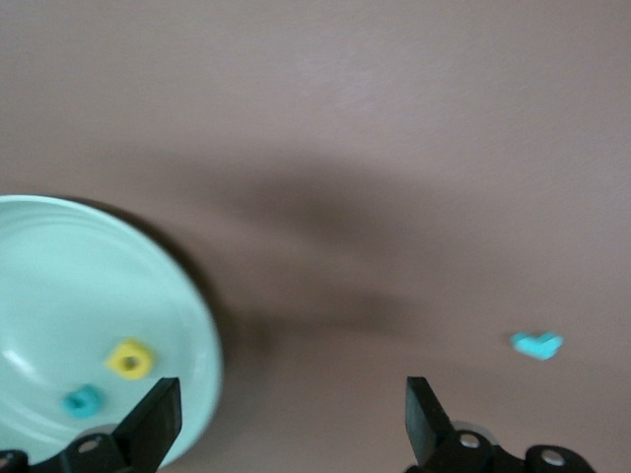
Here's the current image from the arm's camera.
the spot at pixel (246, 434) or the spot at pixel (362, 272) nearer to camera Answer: the spot at pixel (362, 272)
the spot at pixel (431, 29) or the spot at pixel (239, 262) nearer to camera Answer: the spot at pixel (431, 29)
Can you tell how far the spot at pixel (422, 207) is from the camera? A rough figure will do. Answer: 23 cm
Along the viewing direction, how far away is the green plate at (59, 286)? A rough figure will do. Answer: 24 cm
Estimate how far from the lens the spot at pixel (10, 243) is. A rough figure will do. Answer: 23 cm
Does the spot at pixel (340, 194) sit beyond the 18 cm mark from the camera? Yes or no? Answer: yes
